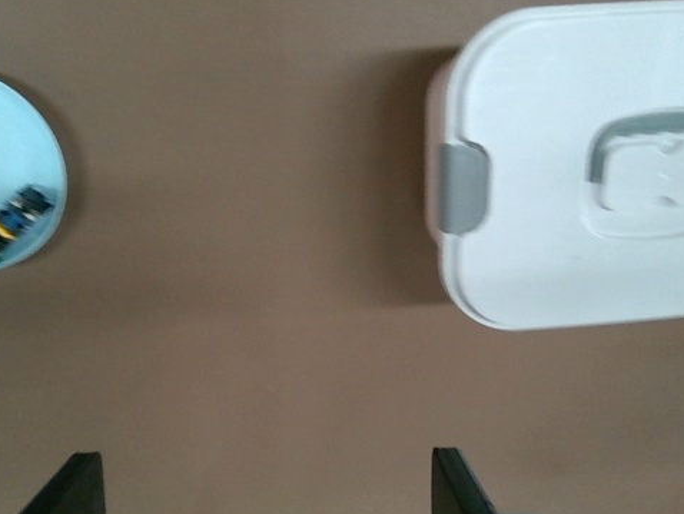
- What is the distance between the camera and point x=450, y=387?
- ~25.0 in
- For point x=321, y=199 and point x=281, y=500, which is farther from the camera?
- Point x=281, y=500
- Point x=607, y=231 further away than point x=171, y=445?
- No
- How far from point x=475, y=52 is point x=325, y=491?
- ~20.1 in
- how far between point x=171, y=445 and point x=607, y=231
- ~19.2 in
